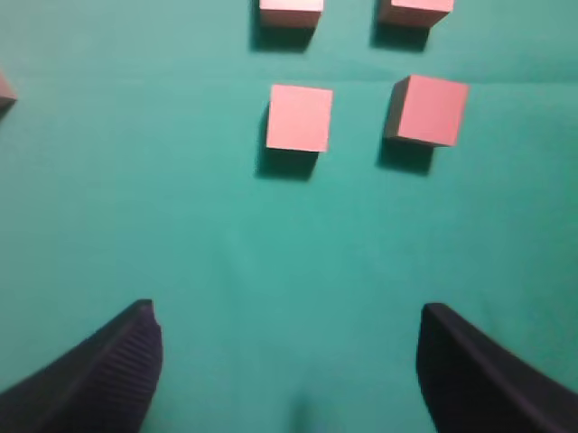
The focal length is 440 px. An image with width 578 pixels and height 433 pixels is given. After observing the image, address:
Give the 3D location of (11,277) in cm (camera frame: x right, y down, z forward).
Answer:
(-15.5, 4.3, 24.7)

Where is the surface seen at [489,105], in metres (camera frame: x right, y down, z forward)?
(0.112, -0.054, 0.253)

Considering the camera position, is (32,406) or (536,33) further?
(536,33)

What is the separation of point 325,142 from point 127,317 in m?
0.14

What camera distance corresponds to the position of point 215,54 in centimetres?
24.3

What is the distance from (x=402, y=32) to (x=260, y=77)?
0.08 metres

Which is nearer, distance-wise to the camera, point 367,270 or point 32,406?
point 32,406

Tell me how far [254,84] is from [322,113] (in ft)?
0.16

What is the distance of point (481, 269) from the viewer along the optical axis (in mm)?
263

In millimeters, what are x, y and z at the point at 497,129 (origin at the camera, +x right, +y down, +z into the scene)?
(117, -40, 254)

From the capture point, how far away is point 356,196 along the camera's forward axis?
0.26m

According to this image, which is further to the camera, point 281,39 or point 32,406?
point 281,39

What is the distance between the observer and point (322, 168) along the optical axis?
0.25 meters

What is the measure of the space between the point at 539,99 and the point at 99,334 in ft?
0.84

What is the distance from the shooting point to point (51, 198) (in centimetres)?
24.5

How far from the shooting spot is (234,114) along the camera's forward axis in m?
0.25

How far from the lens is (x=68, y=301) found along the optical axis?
0.825ft

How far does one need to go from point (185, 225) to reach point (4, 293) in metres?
0.11

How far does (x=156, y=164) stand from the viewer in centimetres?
24.8

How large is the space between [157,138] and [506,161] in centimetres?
19.8

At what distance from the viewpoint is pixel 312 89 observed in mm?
218
